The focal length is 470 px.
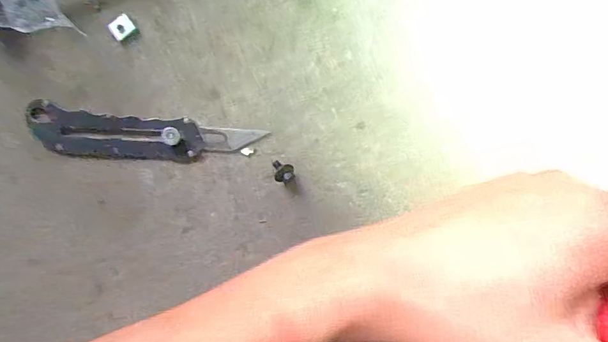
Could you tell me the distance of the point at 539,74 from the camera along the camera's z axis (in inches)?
14.86

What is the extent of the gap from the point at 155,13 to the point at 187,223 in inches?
6.80

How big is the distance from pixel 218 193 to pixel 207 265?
6.0 centimetres

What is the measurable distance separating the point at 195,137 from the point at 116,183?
82 mm

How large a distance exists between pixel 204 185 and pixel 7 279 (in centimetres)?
17.2

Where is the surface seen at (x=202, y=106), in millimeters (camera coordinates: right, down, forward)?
(-81, -52, 374)

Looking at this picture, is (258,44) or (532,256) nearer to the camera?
(532,256)

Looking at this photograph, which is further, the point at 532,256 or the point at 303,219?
the point at 303,219

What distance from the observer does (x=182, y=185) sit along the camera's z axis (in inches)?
15.10

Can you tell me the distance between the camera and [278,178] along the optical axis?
1.204 ft

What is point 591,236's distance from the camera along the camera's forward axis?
13.7cm

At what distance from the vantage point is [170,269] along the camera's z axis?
15.27 inches

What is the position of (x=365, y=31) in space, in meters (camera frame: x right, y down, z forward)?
(0.049, -0.111, 0.369)

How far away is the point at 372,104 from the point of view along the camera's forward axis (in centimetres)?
37.3

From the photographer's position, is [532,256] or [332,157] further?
[332,157]

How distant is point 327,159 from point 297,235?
0.221ft

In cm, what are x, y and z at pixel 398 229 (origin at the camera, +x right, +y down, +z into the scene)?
(3.4, 2.1, 16.9)

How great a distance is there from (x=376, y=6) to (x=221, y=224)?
0.217 m

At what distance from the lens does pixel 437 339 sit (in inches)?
5.72

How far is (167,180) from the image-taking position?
386 mm

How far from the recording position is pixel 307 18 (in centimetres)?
36.9
